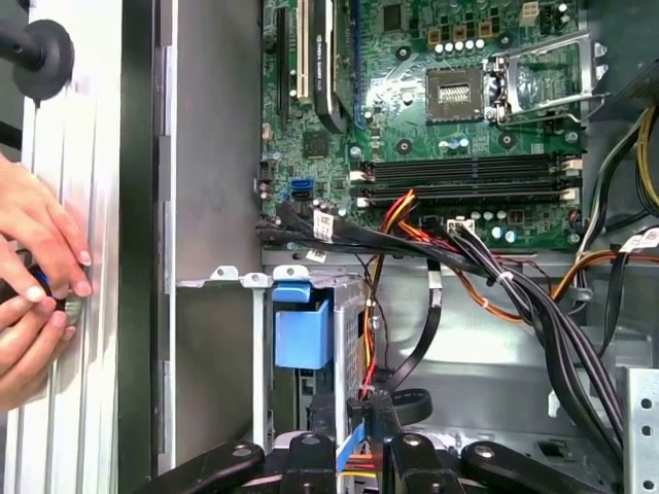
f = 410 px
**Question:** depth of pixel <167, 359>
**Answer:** Roughly 0.194 metres.

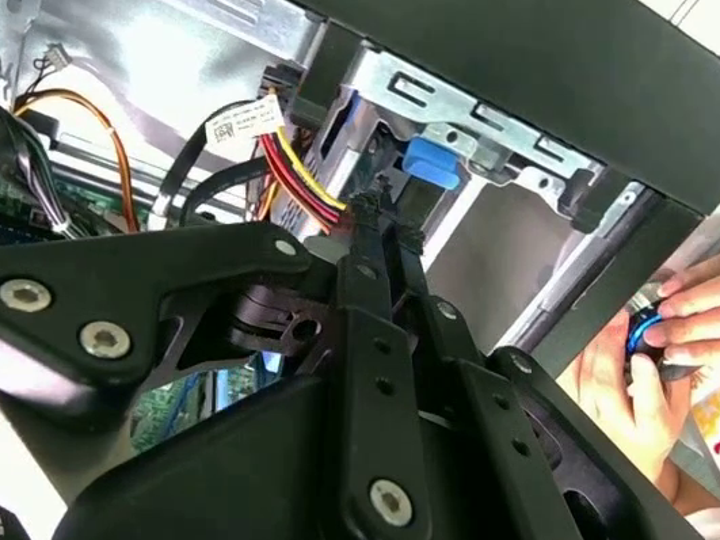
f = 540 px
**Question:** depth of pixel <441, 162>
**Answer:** Roughly 0.161 metres.

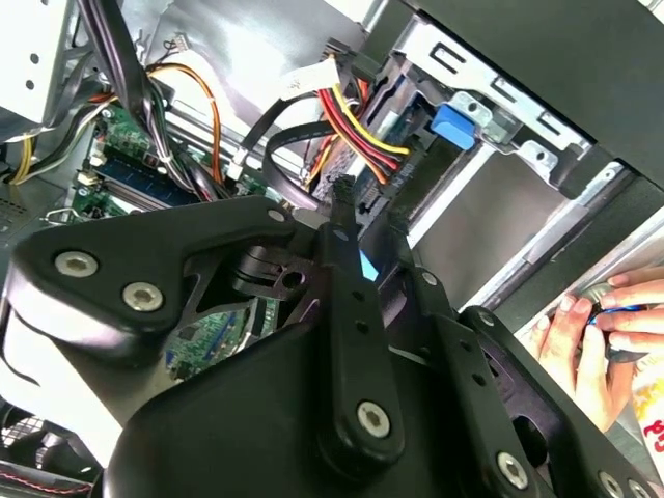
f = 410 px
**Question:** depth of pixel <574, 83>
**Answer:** Roughly 0.134 metres.

